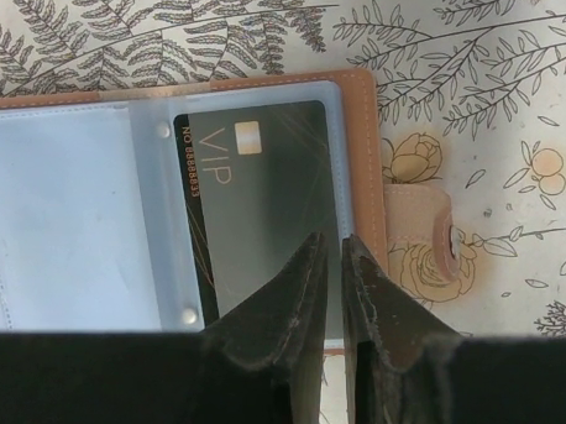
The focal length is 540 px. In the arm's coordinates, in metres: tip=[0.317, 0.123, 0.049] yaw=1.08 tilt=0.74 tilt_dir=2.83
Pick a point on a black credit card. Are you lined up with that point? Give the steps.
Black credit card: pixel (252, 151)
Where the gripper would land if it went straight down: (351, 220)
Gap right in the picture ≈ -0.034 m
Gap up in the picture ≈ 0.024 m
Picture right, in the arm's axes = (cos(yaw), sin(yaw)) = (cos(1.08), sin(1.08)) = (0.471, 0.882)
Picture up, in the arm's axes = (-sin(yaw), cos(yaw)) = (-0.882, 0.471)
Move = gap right × picture right + gap up × picture up = -0.034 × (0.471, 0.882) + 0.024 × (-0.882, 0.471) = (-0.037, -0.019) m
New position = tip + move = (0.317, 0.123) + (-0.037, -0.019) = (0.280, 0.104) m
Length of the move = √((-0.037)² + (-0.019)²) = 0.042 m
Lined up (within 0.02 m)? 0.042 ≥ 0.02, so no
